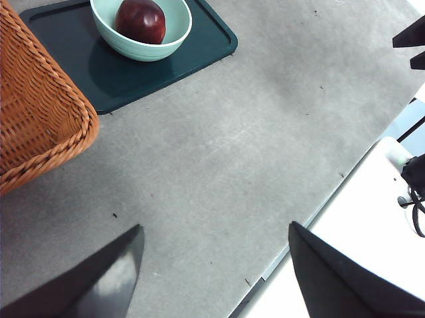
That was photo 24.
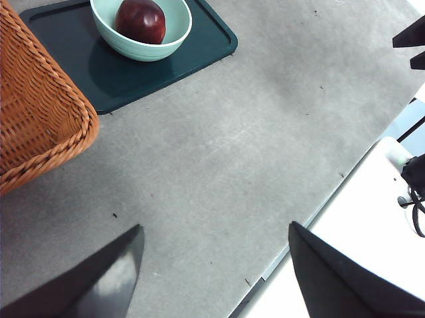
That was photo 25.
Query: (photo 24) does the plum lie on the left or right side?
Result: Left
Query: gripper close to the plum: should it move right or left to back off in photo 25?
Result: Right
